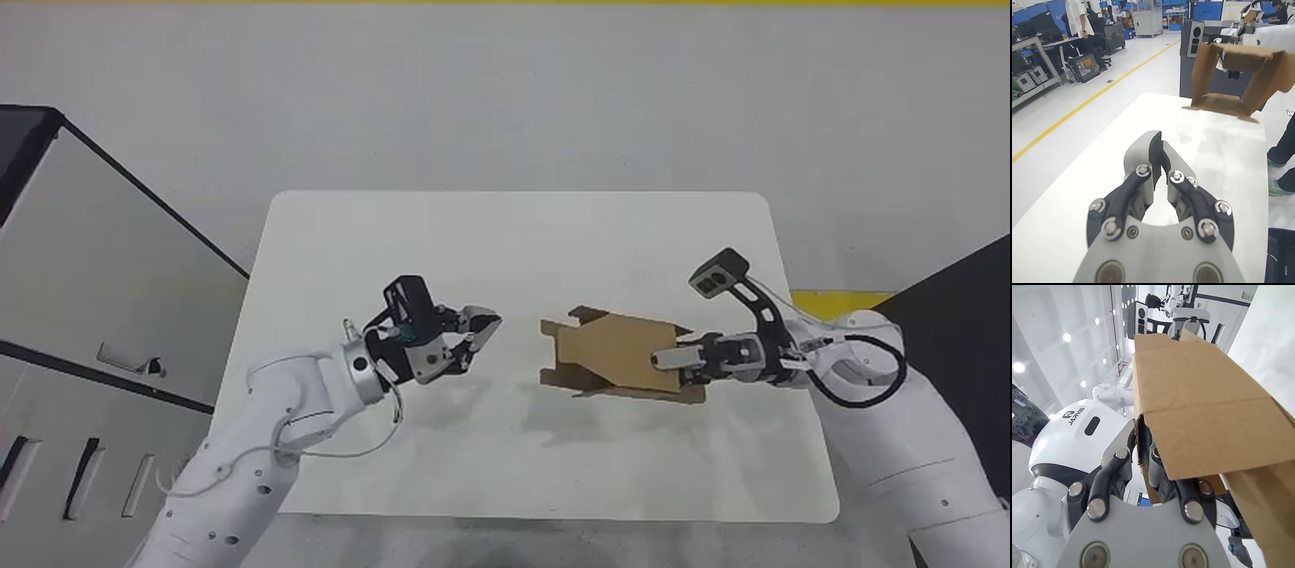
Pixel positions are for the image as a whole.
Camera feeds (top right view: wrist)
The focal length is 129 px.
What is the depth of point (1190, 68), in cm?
105.0
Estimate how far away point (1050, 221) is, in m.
0.33
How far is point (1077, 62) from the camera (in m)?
2.32
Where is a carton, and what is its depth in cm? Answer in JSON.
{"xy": [1263, 78], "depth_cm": 15.9}
